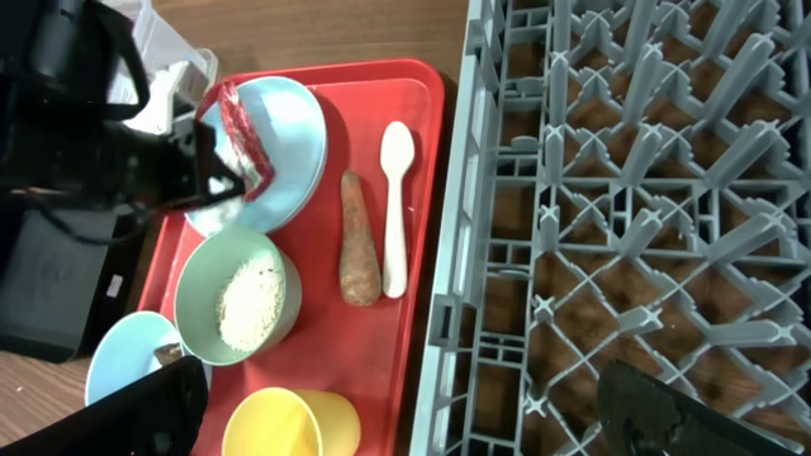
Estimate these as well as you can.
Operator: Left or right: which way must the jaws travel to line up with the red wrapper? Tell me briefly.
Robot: Left, no doubt.
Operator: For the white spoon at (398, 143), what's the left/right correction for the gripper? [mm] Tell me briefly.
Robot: Approximately 5 mm to the left.
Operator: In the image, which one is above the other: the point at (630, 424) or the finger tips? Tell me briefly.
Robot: The finger tips appear above the point at (630, 424) in the image.
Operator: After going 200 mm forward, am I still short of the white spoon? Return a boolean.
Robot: true
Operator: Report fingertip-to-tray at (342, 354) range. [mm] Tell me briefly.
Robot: roughly 274 mm
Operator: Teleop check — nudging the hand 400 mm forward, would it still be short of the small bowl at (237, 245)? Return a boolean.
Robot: false
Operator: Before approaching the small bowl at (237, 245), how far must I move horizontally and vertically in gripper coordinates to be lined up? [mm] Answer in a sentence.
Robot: Move the gripper 157 mm to the left and 105 mm down.
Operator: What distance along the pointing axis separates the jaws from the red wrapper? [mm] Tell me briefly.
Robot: Close to 319 mm.
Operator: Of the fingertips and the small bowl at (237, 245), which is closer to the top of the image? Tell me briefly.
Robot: The small bowl at (237, 245) is closer to the top edge than the fingertips.
